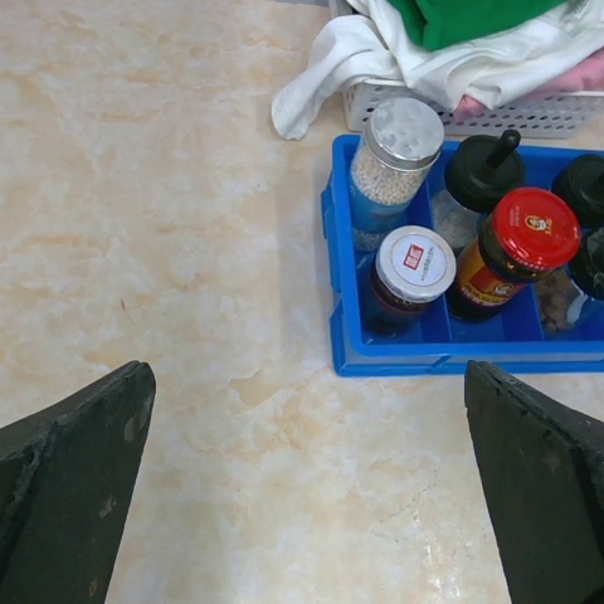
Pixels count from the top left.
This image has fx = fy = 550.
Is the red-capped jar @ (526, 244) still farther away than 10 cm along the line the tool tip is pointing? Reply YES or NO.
YES
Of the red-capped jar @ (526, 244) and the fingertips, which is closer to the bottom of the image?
the fingertips
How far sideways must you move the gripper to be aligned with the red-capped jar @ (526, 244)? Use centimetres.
right 16 cm
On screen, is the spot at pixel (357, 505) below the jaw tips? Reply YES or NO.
YES
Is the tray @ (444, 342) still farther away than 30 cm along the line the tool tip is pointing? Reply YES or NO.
NO
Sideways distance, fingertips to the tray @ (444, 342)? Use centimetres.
right 11 cm
